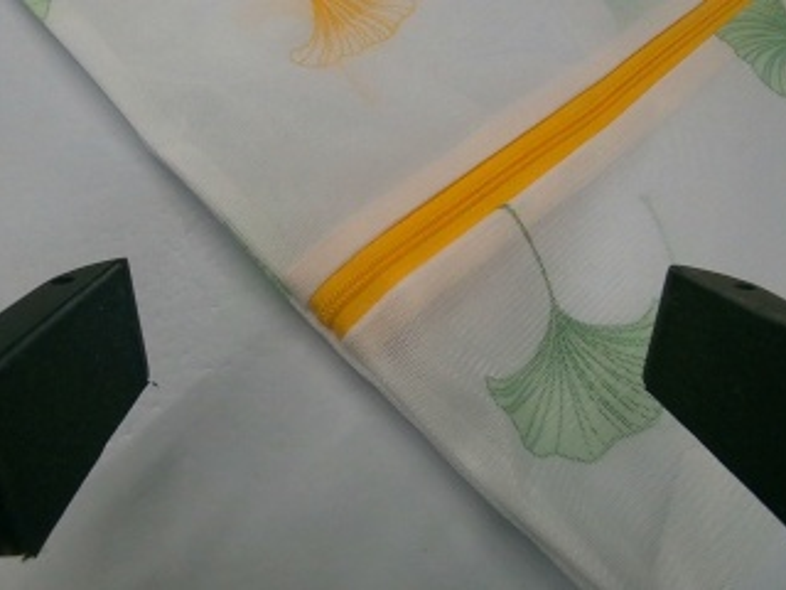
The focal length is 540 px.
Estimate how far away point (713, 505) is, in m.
0.116
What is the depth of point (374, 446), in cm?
11.8
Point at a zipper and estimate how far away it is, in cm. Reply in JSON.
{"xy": [517, 165], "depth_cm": 14.8}
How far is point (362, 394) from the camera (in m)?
0.122
